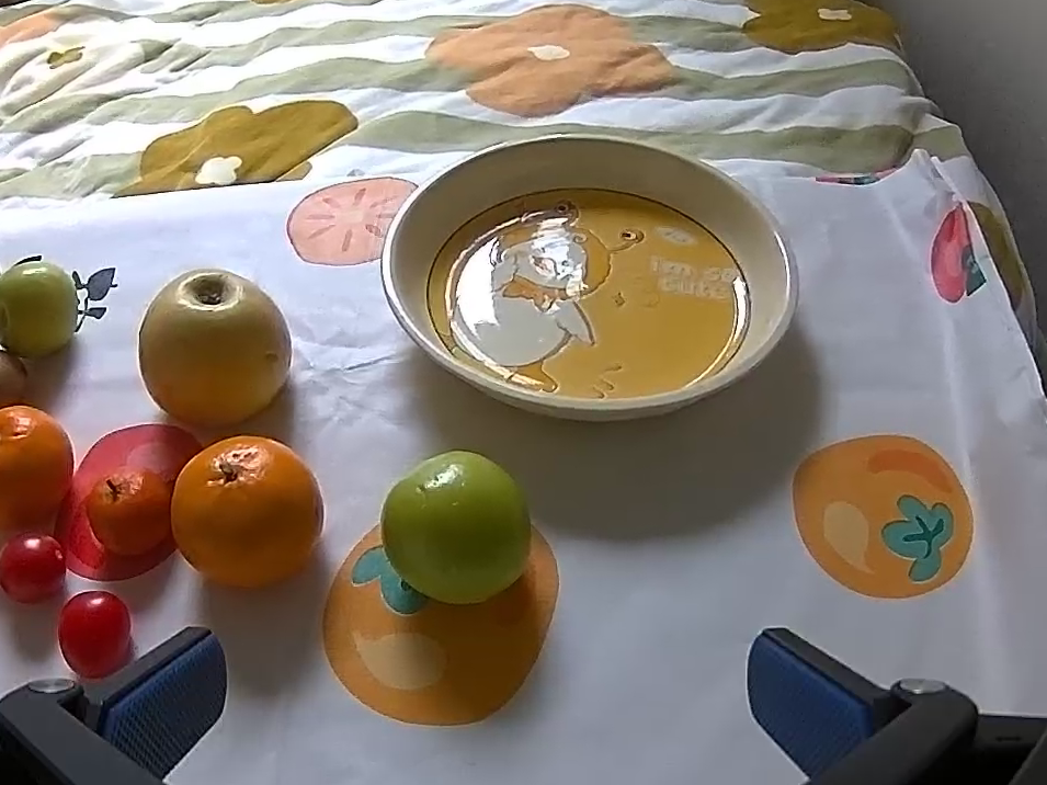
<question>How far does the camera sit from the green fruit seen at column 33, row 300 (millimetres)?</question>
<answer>374 mm.</answer>
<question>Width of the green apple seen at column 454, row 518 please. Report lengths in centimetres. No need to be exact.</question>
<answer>5 cm.</answer>
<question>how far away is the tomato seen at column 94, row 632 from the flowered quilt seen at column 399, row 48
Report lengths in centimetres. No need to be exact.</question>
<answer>84 cm.</answer>
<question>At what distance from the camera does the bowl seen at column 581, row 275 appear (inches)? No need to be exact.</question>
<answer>16 in.</answer>
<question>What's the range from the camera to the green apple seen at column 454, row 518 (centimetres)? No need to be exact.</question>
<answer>28 cm.</answer>
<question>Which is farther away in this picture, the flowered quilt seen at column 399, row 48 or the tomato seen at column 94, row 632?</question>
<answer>The flowered quilt.</answer>
